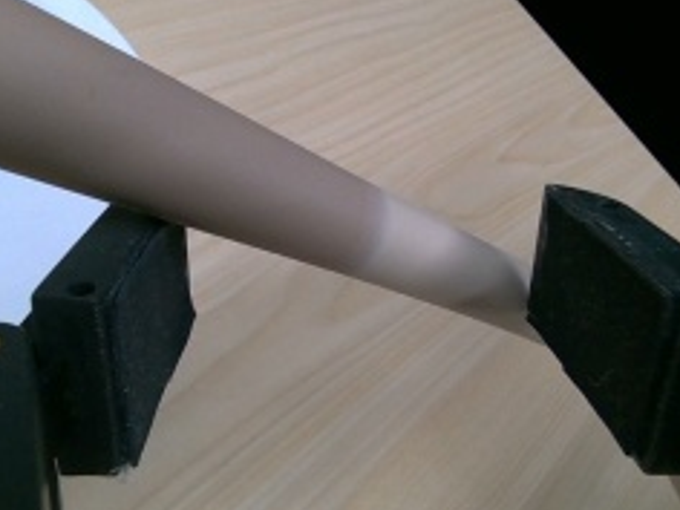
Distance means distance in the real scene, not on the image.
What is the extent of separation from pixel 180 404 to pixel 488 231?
0.18 meters

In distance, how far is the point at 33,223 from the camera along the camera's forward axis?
203mm

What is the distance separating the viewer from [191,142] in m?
0.07

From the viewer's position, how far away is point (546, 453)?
275 mm

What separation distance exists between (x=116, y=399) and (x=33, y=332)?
1.2cm

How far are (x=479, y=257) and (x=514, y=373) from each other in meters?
0.20

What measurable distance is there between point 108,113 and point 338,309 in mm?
195

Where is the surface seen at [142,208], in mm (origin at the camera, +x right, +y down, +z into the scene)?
(-25, -6, 79)

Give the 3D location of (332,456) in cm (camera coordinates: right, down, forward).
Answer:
(-0.3, 7.2, 22.8)

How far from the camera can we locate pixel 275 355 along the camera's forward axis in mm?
235

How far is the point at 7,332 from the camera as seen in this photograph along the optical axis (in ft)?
0.24

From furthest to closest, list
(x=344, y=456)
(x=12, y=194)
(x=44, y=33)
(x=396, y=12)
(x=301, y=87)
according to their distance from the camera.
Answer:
1. (x=396, y=12)
2. (x=301, y=87)
3. (x=344, y=456)
4. (x=12, y=194)
5. (x=44, y=33)

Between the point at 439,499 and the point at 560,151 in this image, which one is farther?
the point at 560,151

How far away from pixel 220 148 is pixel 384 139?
249 millimetres

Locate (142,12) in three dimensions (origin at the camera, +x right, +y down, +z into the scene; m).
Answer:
(-0.091, -0.111, 0.281)

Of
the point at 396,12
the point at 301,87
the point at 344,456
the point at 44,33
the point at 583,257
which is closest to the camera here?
the point at 44,33

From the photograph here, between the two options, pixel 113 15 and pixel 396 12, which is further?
pixel 396 12

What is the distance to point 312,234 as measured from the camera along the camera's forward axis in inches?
3.43

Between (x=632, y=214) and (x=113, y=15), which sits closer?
(x=632, y=214)

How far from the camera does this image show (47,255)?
201 millimetres

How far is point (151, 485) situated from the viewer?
195 millimetres

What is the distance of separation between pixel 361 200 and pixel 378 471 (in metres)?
0.17

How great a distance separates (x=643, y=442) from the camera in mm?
80
